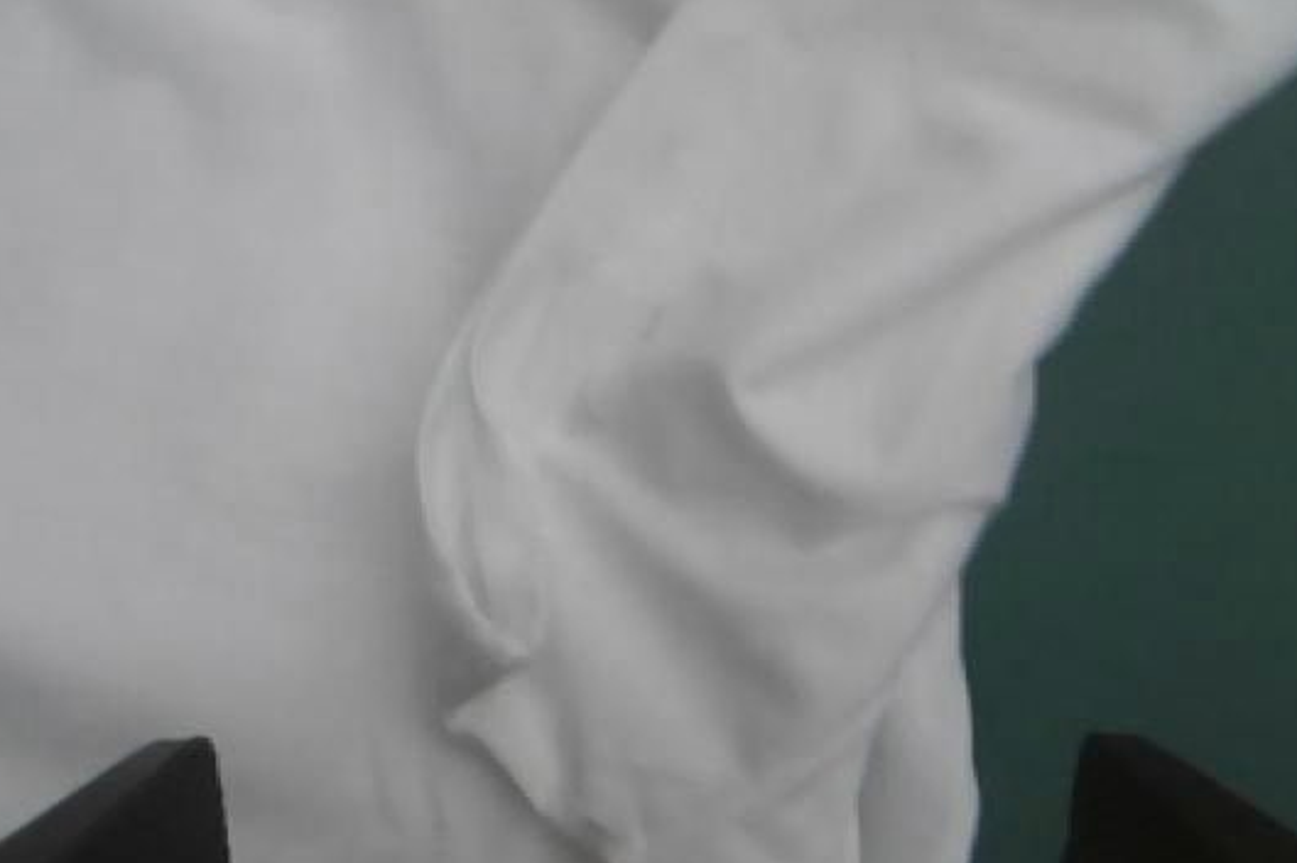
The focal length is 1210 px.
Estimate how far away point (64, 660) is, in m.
0.21
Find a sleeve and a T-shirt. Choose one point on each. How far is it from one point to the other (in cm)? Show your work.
Sleeve: pixel (729, 408), depth ≈ 18.4 cm
T-shirt: pixel (467, 395), depth ≈ 20.3 cm
Difference across the image ≈ 4.2 cm
Depth difference = 20.3 − 18.4 = 1.9 cm
Straight-line distance = √(difference across the image² + depth difference²) = √(4.2² + 1.9²) = 4.6 cm
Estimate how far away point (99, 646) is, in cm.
21.2
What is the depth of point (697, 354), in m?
0.19
